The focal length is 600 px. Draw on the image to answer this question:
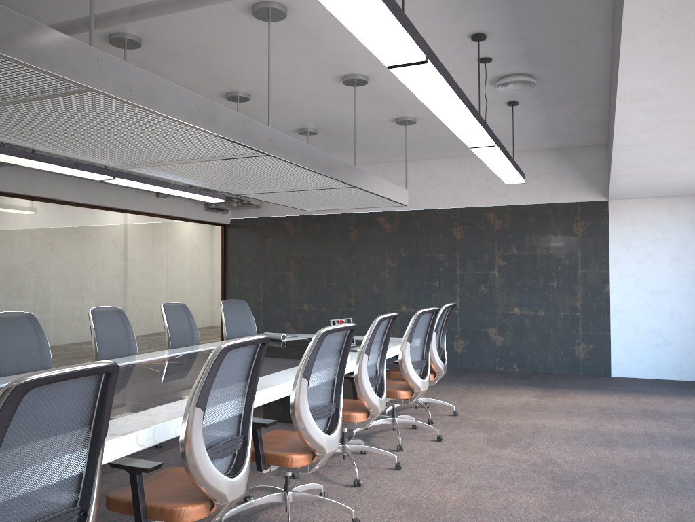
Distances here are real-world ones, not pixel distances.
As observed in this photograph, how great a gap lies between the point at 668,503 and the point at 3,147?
567 centimetres

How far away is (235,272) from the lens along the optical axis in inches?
440

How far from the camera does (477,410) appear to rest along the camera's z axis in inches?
253

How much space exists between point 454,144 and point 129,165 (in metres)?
5.20

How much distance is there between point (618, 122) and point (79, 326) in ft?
23.0

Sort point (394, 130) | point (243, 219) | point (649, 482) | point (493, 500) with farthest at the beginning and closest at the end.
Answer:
point (243, 219) → point (394, 130) → point (649, 482) → point (493, 500)

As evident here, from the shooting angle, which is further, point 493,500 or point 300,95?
point 300,95

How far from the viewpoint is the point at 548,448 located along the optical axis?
16.4ft

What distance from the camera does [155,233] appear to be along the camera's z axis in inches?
376

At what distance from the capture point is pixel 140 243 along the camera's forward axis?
9237 millimetres

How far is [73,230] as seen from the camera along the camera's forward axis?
8.08m

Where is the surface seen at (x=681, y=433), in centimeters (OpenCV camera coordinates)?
(304, 157, 548)

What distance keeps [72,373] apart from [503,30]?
4201 millimetres

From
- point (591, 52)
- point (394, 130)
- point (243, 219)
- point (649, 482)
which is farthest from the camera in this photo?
point (243, 219)

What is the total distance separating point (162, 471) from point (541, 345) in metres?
7.18

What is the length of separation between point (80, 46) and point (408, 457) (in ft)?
12.0

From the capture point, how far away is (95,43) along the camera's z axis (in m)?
4.96

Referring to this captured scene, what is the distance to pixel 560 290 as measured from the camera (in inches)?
352

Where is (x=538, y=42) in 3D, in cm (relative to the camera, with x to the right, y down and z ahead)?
(157, -180, 496)

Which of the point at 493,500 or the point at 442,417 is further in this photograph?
the point at 442,417

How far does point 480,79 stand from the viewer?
5.89m

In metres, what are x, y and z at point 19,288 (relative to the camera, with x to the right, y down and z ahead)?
(-3.99, 0.33, 7.31)
